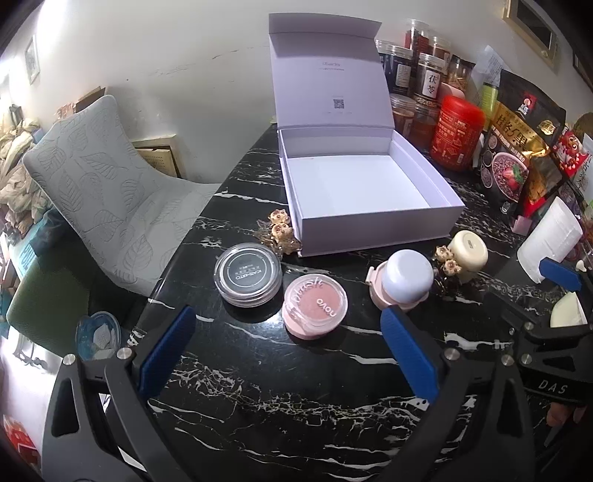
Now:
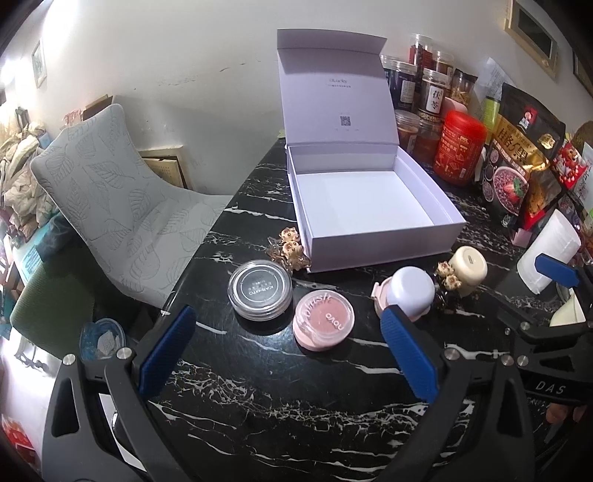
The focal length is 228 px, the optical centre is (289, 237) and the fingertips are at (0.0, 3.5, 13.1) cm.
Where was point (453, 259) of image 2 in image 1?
[452, 243]
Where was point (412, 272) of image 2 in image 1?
[409, 256]
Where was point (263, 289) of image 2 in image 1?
[251, 274]
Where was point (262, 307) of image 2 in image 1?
[250, 292]
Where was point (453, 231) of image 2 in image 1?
[451, 215]
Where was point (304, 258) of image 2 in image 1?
[294, 241]
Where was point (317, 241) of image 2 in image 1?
[307, 222]
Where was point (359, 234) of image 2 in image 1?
[352, 215]
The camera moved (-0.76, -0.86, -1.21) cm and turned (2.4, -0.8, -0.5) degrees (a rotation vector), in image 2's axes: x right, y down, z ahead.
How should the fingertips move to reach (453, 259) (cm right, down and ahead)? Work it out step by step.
In image 1: (452, 243)
Lens distortion: too large to triangulate
Depth ~ 22.4 cm
Right of the camera ~ 19.9 cm
Down from the camera ~ 2.6 cm
Offset = (right, down, depth) - fingertips = (19.9, 2.6, 22.4) - (0.0, 3.5, 13.1) = (19.9, -0.9, 9.3) cm
Between the fingers? no
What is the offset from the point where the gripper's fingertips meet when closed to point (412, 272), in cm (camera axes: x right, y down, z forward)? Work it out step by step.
In image 1: (409, 256)
Lens distortion: too large to triangulate
Depth ~ 19.8 cm
Right of the camera ~ 12.0 cm
Down from the camera ~ 3.4 cm
Offset = (right, down, depth) - fingertips = (12.0, 3.4, 19.8) - (0.0, 3.5, 13.1) = (12.0, -0.1, 6.7) cm
Between the fingers? no
